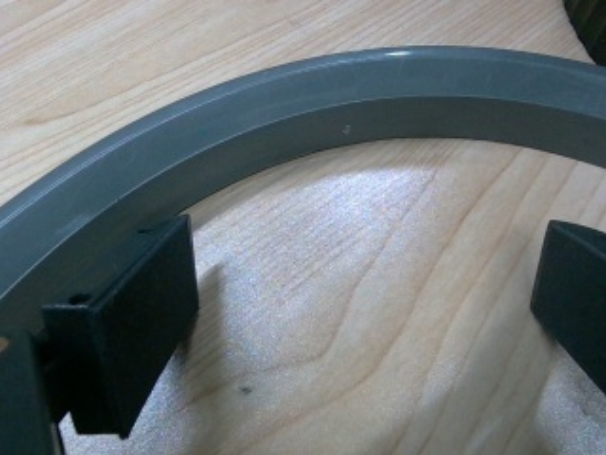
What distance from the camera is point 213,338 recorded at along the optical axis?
98 mm

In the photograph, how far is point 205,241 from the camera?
11.0 cm

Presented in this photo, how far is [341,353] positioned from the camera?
0.313 feet

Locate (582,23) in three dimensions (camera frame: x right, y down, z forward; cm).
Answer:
(9.6, -7.0, 13.4)

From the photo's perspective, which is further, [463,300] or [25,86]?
[25,86]

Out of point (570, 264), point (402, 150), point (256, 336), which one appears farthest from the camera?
point (402, 150)

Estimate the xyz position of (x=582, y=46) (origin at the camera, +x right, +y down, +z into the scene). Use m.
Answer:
(0.097, -0.063, 0.136)

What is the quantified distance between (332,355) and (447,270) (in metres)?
0.036

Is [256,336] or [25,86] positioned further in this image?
[25,86]

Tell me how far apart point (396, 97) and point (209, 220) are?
0.060 metres

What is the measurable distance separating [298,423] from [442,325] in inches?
1.58

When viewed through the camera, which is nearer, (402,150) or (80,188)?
(80,188)

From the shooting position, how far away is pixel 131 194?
9.4 centimetres

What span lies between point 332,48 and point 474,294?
9.4cm

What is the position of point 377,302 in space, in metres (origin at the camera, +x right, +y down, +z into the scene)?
(0.019, 0.018, 0.100)

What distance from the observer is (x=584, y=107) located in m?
0.104

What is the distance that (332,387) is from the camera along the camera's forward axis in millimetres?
92

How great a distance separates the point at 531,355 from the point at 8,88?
17.2 cm

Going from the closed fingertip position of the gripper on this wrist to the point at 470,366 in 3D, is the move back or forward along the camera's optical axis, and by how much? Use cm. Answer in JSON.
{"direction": "back", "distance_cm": 2.0}

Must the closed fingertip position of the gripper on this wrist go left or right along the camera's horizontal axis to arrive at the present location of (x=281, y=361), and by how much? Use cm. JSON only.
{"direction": "left", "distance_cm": 2.1}

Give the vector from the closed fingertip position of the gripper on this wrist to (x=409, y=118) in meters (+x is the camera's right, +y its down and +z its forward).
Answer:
(0.014, -0.039, 0.003)

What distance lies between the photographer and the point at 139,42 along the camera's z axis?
145 mm

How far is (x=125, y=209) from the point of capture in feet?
0.304

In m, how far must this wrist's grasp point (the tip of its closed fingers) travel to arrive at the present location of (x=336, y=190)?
0.019

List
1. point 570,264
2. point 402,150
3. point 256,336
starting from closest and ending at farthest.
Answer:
point 570,264 → point 256,336 → point 402,150

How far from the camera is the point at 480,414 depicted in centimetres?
8.8

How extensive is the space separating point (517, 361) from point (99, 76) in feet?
0.488
